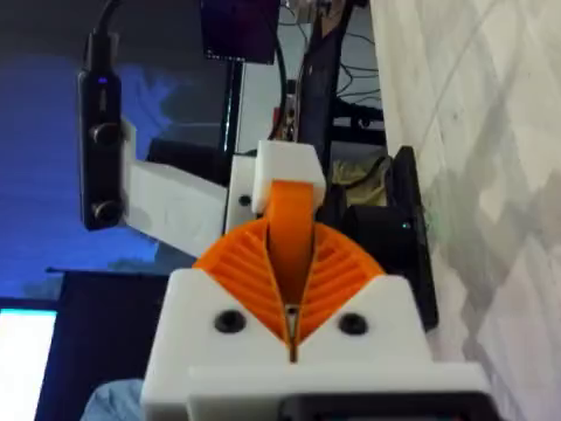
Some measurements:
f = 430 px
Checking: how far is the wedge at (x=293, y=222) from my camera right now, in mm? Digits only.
177
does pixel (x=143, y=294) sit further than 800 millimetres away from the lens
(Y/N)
Y
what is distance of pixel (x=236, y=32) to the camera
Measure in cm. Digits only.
182.7
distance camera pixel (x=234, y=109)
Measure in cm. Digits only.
231.7
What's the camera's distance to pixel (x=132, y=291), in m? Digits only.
1.839
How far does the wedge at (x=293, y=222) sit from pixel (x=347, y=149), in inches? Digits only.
93.0
